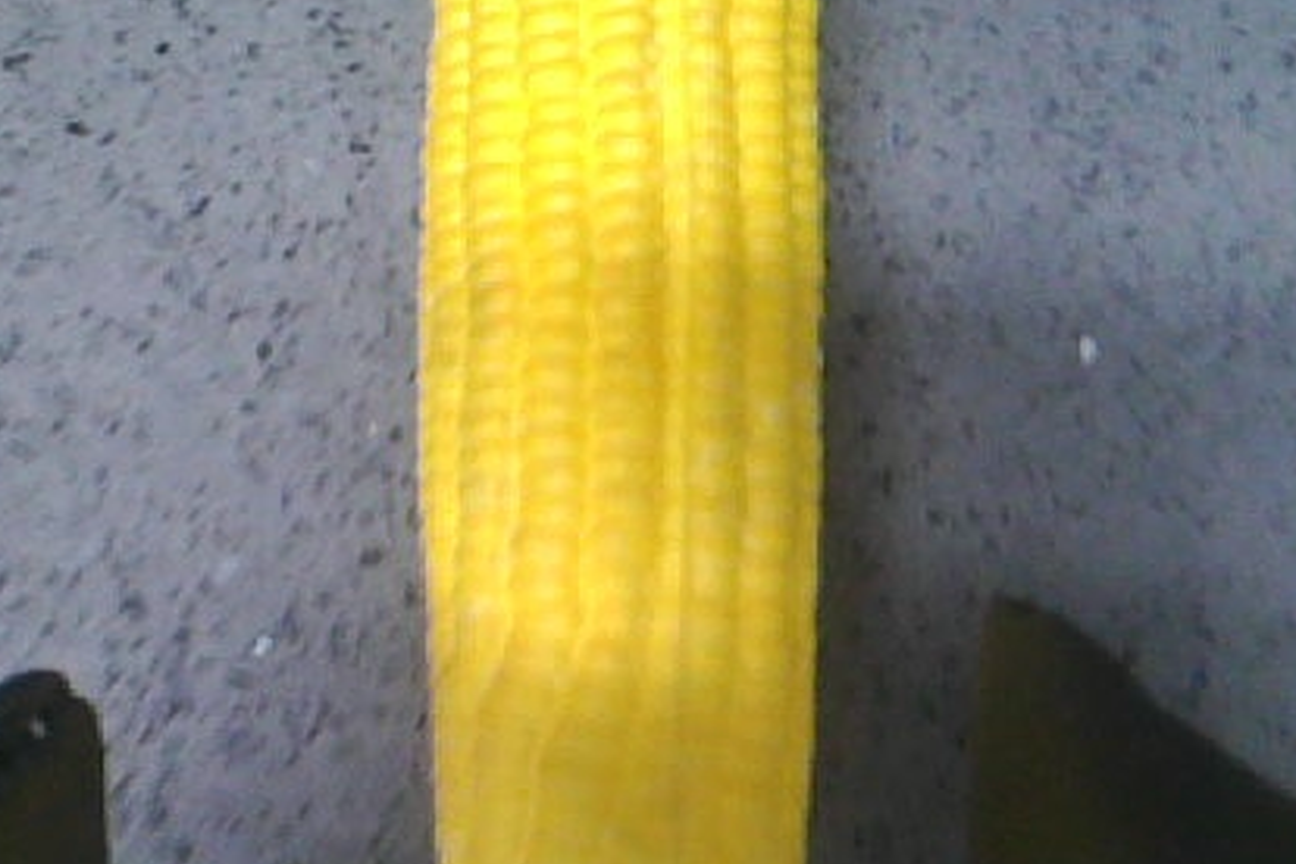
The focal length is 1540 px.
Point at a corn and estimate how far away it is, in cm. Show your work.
Location: (624, 151)
Endpoints: (421, 444), (818, 444)
Apparent size = 818 - 421 = 397 px
Real size ≈ 4.6 cm
Distance = focal length · real size / apparent size = 1540 · 4.6 / 397 = 17.8 cm
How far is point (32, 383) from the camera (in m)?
0.214
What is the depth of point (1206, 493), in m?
0.216
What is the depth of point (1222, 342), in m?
0.223
